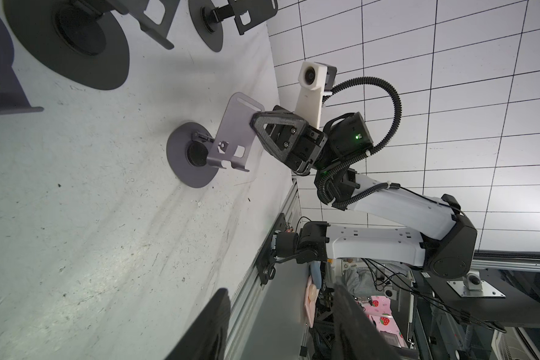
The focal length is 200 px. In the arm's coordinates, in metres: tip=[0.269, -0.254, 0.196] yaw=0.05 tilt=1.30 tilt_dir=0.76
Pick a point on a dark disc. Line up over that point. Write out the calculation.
Dark disc: pixel (33, 15)
Where the gripper would land: (56, 268)
Offset right in the picture ≈ -0.041 m
Offset up in the picture ≈ 0.172 m
Picture right, in the arm's axes = (cos(yaw), sin(yaw)) = (cos(0.05), sin(0.05)) = (0.999, 0.050)
Picture up, in the arm's axes = (-sin(yaw), cos(yaw)) = (-0.050, 0.999)
Move = offset right × picture right + offset up × picture up = -0.041 × (0.999, 0.050) + 0.172 × (-0.050, 0.999) = (-0.050, 0.170) m
New position = tip + move = (0.269, -0.254) + (-0.050, 0.170) = (0.219, -0.084) m
Length of the move = √((-0.050)² + 0.170²) = 0.177 m
Already lined up (within 0.02 m)? 0.177 ≥ 0.02, so no
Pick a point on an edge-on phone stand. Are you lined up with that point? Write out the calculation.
Edge-on phone stand: pixel (197, 153)
Where the gripper would land: (56, 268)
Offset right in the picture ≈ 0.132 m
Offset up in the picture ≈ 0.127 m
Picture right, in the arm's axes = (cos(yaw), sin(yaw)) = (cos(0.05), sin(0.05)) = (0.999, 0.050)
Picture up, in the arm's axes = (-sin(yaw), cos(yaw)) = (-0.050, 0.999)
Move = offset right × picture right + offset up × picture up = 0.132 × (0.999, 0.050) + 0.127 × (-0.050, 0.999) = (0.126, 0.133) m
New position = tip + move = (0.269, -0.254) + (0.126, 0.133) = (0.395, -0.121) m
Length of the move = √(0.126² + 0.133²) = 0.183 m
Lined up (within 0.02 m)? 0.183 ≥ 0.02, so no
